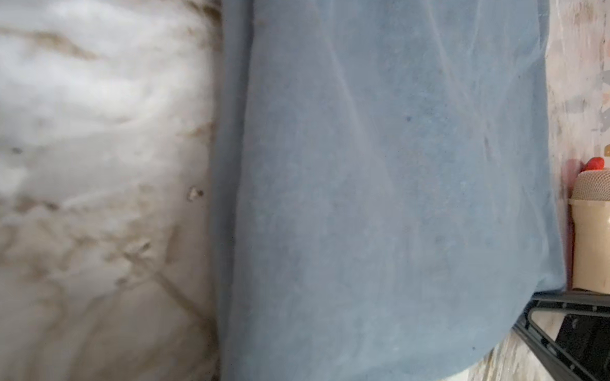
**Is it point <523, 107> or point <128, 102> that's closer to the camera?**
point <128, 102>

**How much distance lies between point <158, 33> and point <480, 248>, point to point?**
6 inches

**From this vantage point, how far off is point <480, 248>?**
7 inches

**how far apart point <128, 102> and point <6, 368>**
2 inches

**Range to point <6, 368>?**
2 inches

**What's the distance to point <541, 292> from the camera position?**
10 inches

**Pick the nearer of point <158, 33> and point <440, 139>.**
point <158, 33>

